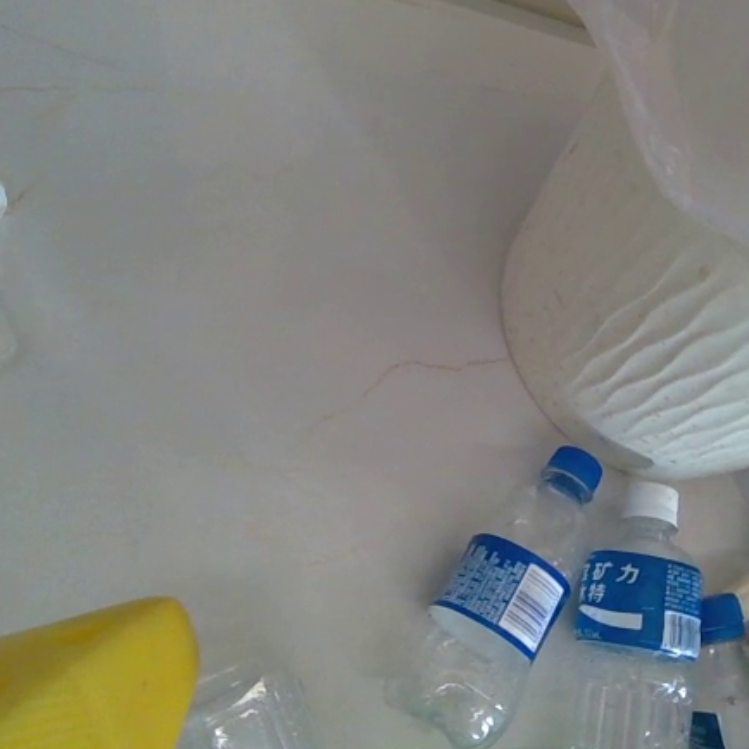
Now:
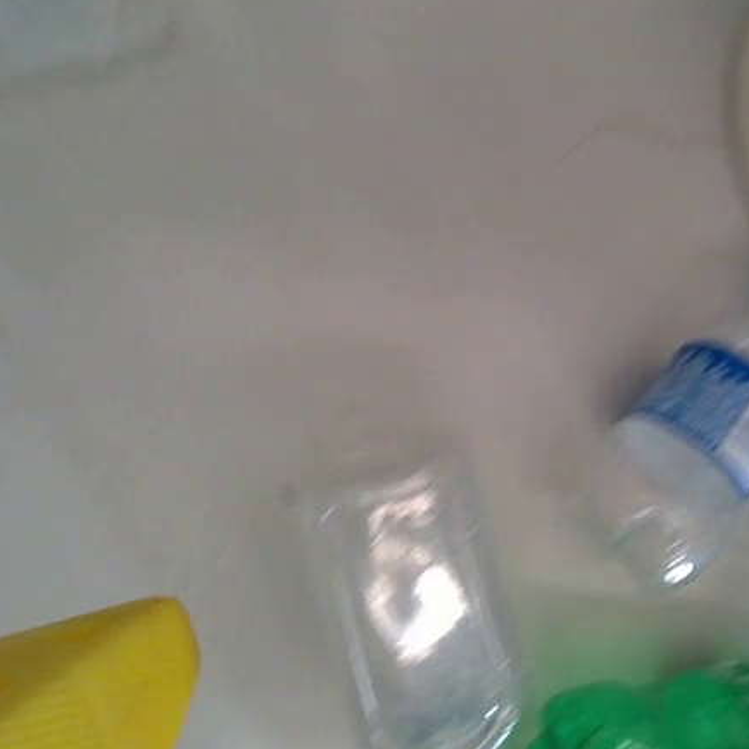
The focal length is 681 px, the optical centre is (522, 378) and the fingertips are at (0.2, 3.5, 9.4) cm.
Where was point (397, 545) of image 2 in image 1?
out of view
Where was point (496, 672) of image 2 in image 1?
out of view
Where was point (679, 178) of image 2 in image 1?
[461, 397]
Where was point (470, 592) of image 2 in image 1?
out of view
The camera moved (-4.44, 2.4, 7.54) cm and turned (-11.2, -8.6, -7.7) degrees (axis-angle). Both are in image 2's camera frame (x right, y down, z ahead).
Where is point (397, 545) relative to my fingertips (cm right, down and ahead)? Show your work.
Match in image 1: out of view, so can't triangulate
Depth ≈ 25.3 cm
Right of the camera = (x − centre x) × depth ÷ focal length = (397 − 522) × 25.3 ÷ 681 = -4.6 cm
Down from the camera = (y − centre y) × depth ÷ focal length = (545 − 378) × 25.3 ÷ 681 = 6.2 cm
From the fingertips = (right, down, depth) − fingertips = (-4.6, 6.2, 25.3) − (0.2, 3.5, 9.4) = (-4.8, 2.7, 15.9) cm
Would the fingertips close on that exact spot? no
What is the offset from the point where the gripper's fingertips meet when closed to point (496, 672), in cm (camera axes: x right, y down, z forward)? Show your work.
Match in image 1: out of view, so can't triangulate
Depth ≈ 21.9 cm
Right of the camera = (x − centre x) × depth ÷ focal length = (496 − 522) × 21.9 ÷ 681 = -0.8 cm
Down from the camera = (y − centre y) × depth ÷ focal length = (672 − 378) × 21.9 ÷ 681 = 9.5 cm
From the fingertips = (right, down, depth) − fingertips = (-0.8, 9.5, 21.9) − (0.2, 3.5, 9.4) = (-1.0, 6.0, 12.5) cm
Would the fingertips close on that exact spot? no
